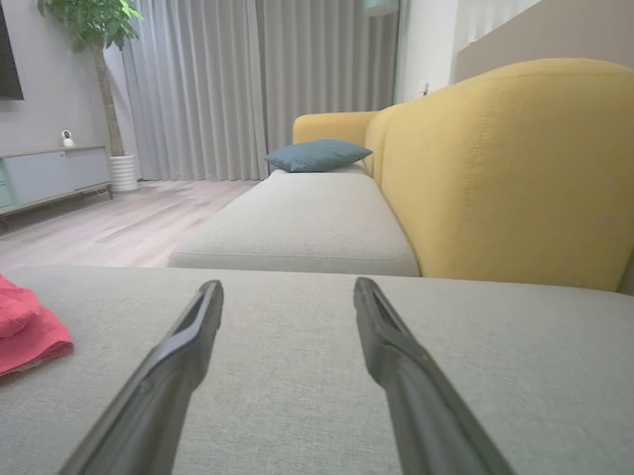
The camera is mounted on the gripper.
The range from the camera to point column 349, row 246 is 705 mm.
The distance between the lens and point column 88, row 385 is 255 mm.
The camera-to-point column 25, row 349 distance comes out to 274 mm.
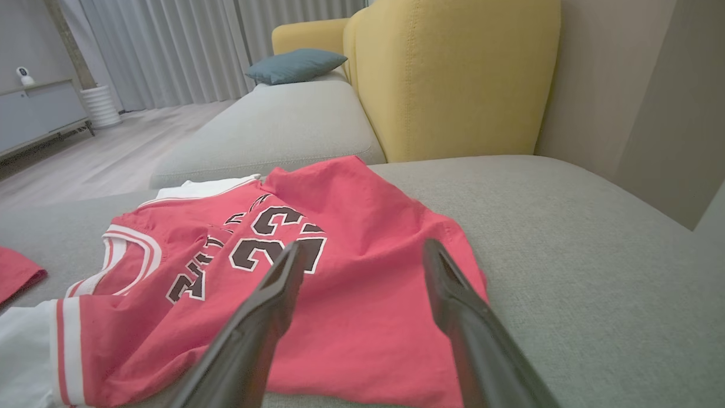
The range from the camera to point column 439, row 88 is 553 mm.
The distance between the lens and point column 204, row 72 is 3389 mm.
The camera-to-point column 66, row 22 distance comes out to 2476 mm.
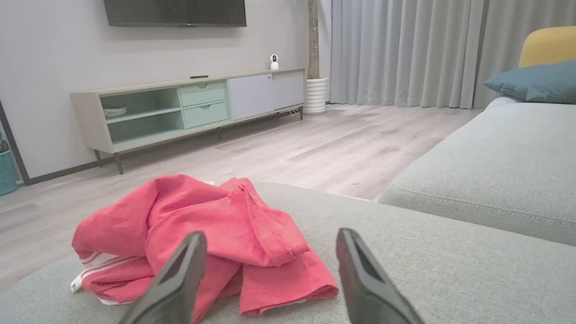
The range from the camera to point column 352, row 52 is 4094 mm.
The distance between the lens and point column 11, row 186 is 1803 mm.
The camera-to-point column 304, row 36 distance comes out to 3780 mm.
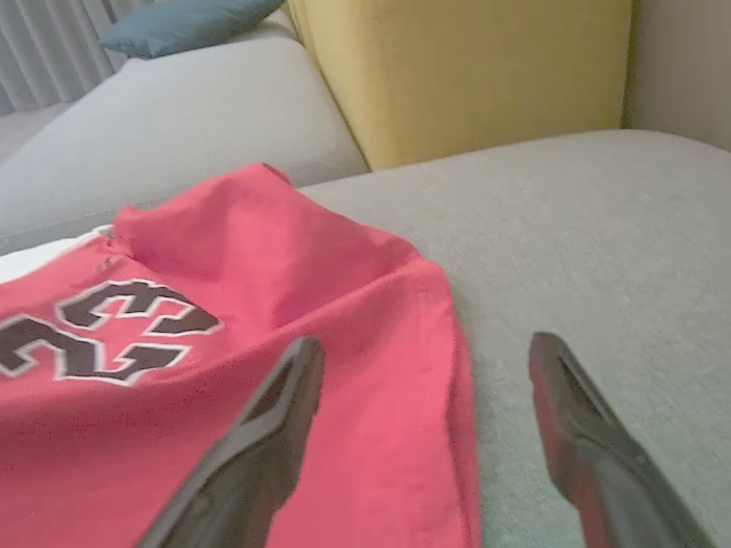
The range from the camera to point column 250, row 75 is 1066 mm.
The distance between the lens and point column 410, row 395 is 212 mm.
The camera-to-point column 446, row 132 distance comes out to 585 mm.
